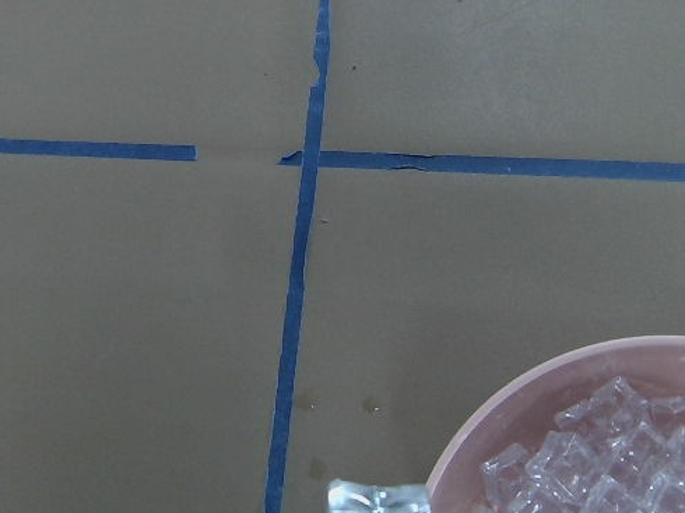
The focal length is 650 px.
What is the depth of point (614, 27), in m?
0.369
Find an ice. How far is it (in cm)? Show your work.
Position in the image: (505, 477)
Edge pixels: (485, 493), (526, 451)
Span in the image = sqrt((526 - 485)**2 + (493 - 451)**2) = 59 px
True span ~ 2.7 cm
Distance = focal length * true span / span in the image = 650 * 2.7 / 59 = 29.7 cm
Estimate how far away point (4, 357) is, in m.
0.394
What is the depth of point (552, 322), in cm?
34.4
